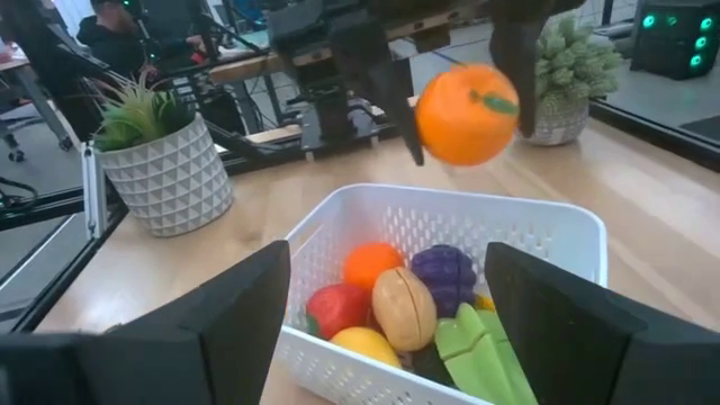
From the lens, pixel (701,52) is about two thousand seven hundred fifteen millimetres away.
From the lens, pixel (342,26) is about one hundred ninety-one millimetres away.
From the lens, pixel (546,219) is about two hundred forty-six millimetres away.
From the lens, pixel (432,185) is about four hundred fifty-eight millimetres away.
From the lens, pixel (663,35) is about two thousand eight hundred fifty-four millimetres away.
